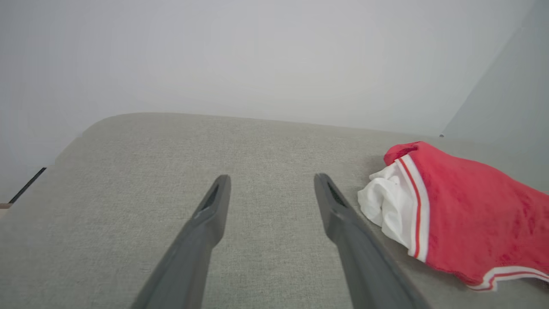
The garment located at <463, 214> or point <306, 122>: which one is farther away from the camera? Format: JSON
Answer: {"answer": "point <306, 122>"}
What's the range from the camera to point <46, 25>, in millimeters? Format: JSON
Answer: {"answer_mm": 394}
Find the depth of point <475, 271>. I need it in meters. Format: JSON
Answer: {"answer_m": 0.203}
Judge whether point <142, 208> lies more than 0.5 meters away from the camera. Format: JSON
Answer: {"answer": false}
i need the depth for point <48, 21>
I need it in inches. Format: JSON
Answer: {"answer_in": 15.4}
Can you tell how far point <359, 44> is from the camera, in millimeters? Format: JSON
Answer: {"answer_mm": 520}
